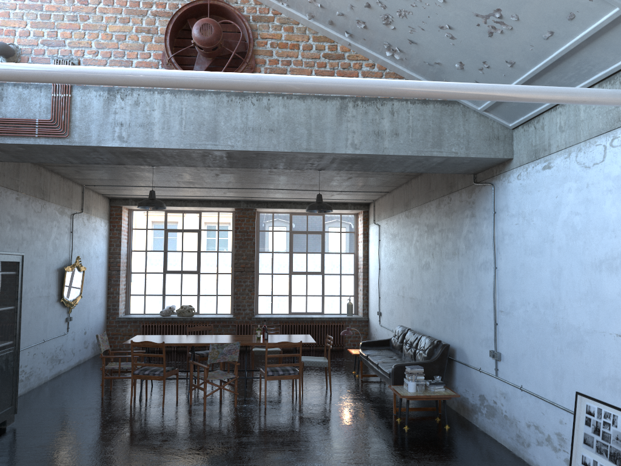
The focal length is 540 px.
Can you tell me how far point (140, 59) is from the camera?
6094 mm

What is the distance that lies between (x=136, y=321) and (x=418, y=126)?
10.2 metres

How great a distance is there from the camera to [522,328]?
239 inches

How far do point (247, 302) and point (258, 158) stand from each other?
8.22 meters

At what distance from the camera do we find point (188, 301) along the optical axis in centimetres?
1478

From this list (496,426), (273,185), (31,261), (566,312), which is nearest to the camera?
(566,312)

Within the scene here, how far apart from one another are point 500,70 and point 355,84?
304 centimetres

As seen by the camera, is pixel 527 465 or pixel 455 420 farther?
pixel 455 420

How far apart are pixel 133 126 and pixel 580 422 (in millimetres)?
5373

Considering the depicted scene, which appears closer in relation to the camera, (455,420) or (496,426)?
(496,426)

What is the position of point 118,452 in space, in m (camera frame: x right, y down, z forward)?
(-2.18, 2.50, 6.10)

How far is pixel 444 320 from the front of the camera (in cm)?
858

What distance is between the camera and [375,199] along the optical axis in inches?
545

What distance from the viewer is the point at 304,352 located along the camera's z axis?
533 inches

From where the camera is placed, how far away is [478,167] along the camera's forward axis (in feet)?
22.6

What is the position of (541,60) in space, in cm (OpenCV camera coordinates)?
(209, -156, 488)

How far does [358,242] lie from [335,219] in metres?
0.93

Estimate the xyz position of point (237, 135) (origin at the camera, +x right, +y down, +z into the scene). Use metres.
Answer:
(-0.82, -1.09, 6.04)

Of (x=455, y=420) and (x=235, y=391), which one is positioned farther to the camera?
(x=235, y=391)

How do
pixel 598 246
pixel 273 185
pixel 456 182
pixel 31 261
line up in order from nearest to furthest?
pixel 598 246
pixel 456 182
pixel 31 261
pixel 273 185

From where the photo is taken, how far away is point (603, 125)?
4698 mm

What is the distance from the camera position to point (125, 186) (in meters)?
11.8

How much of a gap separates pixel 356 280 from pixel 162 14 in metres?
10.3
